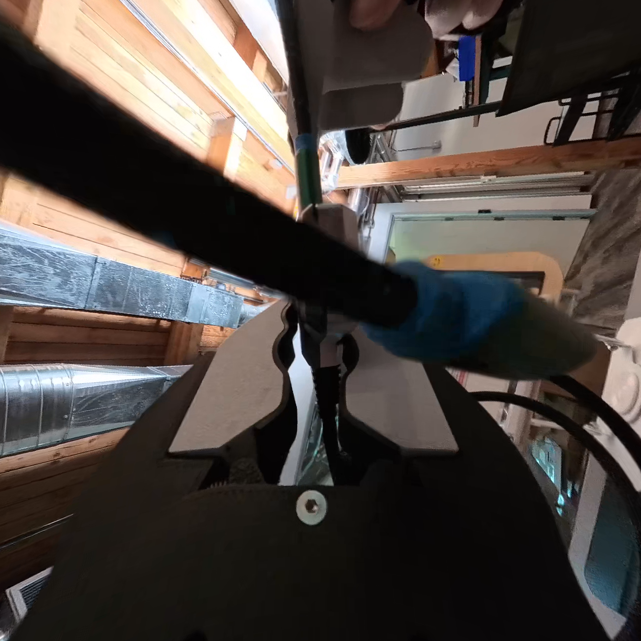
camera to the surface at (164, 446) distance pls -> ~64 millimetres
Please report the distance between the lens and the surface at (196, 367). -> ~87 millimetres
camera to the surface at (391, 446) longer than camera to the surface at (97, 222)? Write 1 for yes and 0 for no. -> 0
